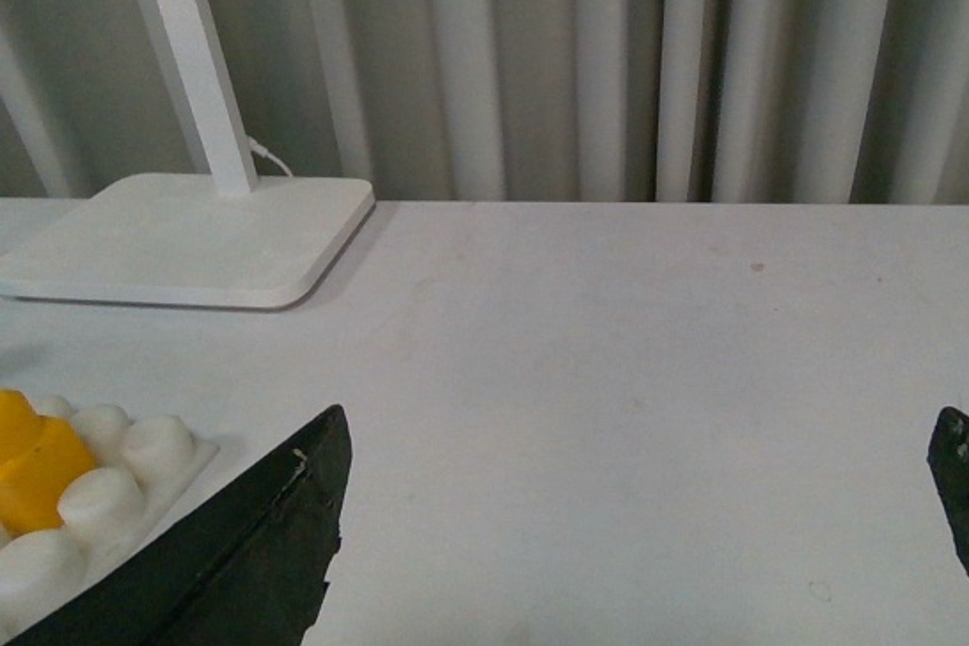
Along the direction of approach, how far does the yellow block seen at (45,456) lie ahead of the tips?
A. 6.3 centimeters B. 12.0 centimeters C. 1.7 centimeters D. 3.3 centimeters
B. 12.0 centimeters
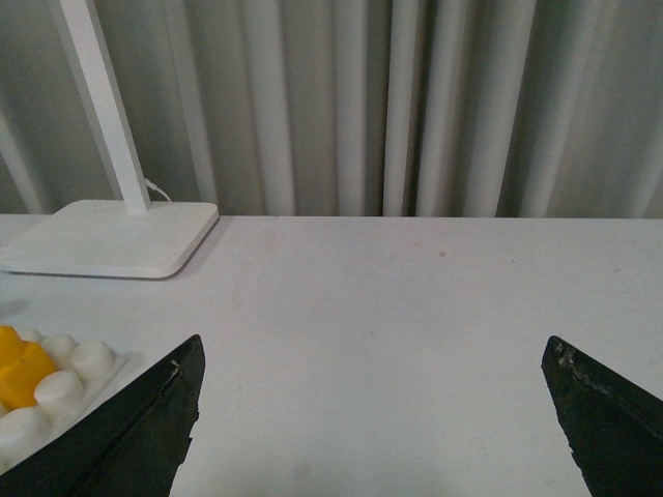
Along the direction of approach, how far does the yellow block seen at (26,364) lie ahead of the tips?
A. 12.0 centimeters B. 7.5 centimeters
A. 12.0 centimeters
